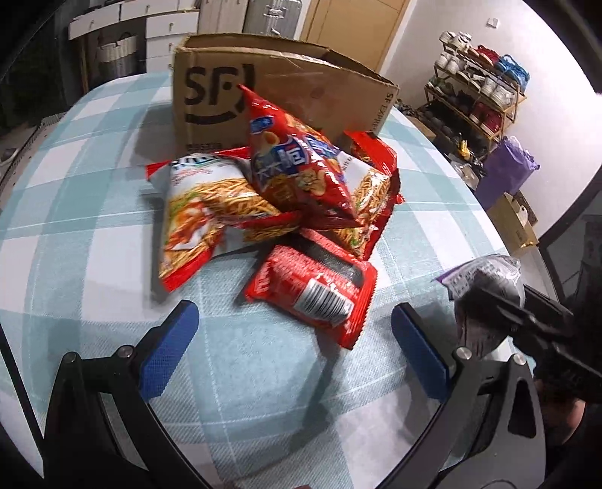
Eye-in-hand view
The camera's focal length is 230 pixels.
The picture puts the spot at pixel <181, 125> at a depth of 178 millimeters.
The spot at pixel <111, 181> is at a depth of 188 millimeters.
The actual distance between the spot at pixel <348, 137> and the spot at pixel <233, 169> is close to 158 millimeters.
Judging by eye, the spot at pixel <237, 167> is 153 millimeters from the camera.
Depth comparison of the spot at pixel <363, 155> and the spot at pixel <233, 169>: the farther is the spot at pixel <363, 155>.
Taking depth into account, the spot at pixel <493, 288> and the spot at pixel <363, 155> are 177 millimeters apart.
